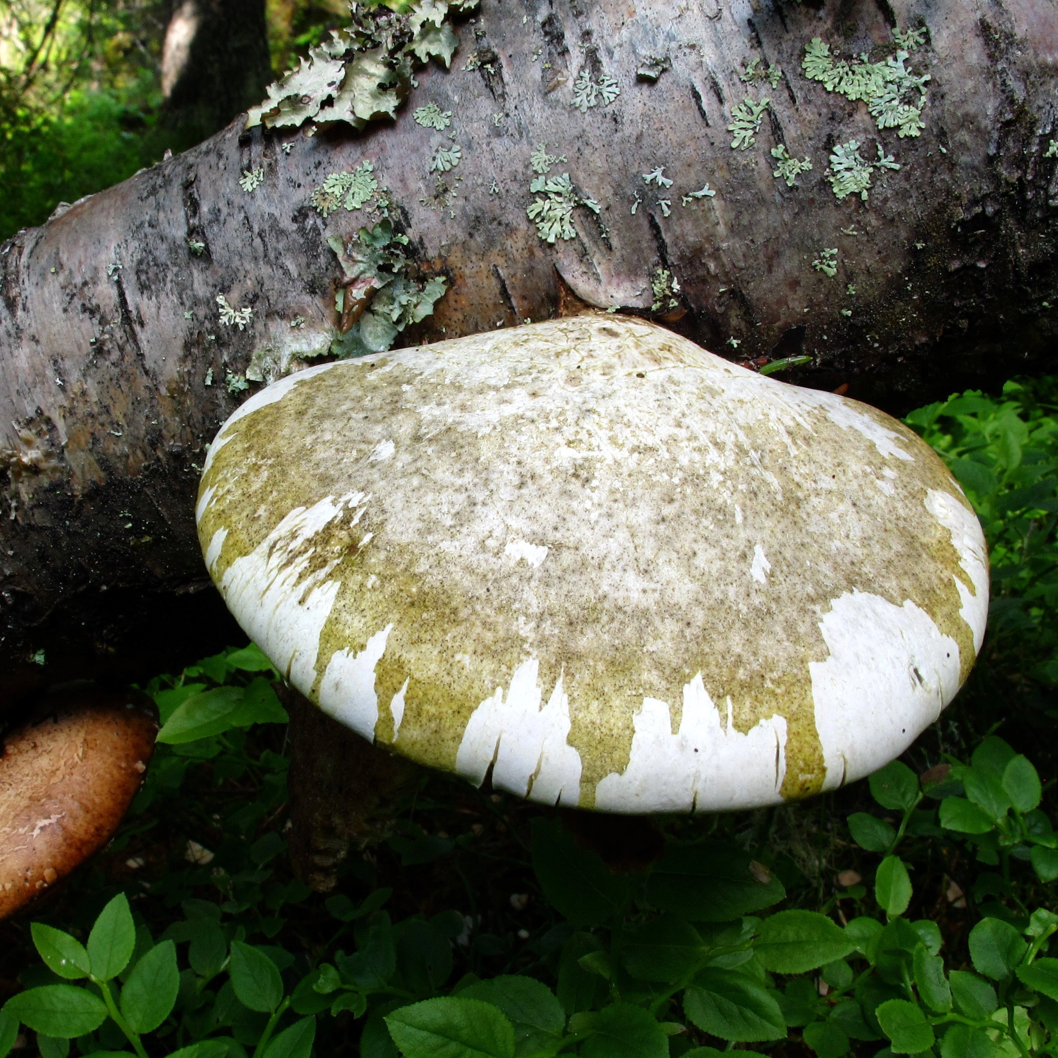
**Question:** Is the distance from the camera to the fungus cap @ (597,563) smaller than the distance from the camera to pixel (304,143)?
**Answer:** yes

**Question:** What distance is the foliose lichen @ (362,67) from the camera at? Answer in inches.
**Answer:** 10.7 inches

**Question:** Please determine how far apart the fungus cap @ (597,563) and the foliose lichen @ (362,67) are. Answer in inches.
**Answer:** 6.1 inches

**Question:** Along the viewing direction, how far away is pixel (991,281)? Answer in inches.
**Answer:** 9.9 inches

